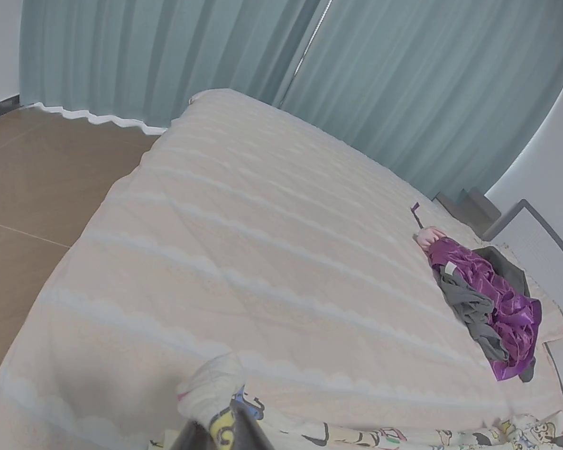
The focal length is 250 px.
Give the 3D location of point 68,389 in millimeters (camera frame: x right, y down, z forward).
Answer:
(-119, 91, 85)

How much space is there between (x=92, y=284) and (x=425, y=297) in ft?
1.55

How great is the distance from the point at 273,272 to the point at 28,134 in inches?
59.00

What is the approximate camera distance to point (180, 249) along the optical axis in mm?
213

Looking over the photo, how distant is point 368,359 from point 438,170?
6.104ft

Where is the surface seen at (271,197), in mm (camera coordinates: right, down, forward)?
(-15, -42, 376)

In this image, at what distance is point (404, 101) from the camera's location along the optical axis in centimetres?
137.7

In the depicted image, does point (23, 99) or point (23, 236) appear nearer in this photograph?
point (23, 236)

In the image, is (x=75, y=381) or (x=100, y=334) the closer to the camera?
(x=75, y=381)

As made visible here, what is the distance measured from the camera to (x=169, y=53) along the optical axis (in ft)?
3.69

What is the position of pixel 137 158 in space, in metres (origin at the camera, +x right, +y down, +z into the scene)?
(-0.686, -0.360, 1.083)

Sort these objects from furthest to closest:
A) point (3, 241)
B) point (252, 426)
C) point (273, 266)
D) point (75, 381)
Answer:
1. point (3, 241)
2. point (273, 266)
3. point (75, 381)
4. point (252, 426)

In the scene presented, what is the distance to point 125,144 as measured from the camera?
1135 mm

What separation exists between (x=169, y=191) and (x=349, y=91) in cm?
136.2

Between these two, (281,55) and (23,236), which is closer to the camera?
(23,236)

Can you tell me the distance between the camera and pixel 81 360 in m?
0.10

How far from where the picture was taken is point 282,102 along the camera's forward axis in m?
1.32

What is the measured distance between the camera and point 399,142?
5.030ft

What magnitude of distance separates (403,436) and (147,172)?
40.7cm

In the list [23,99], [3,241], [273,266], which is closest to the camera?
[273,266]

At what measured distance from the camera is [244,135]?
1.831 feet

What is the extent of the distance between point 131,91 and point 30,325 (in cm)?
154.7

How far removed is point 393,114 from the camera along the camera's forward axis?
141.8 centimetres
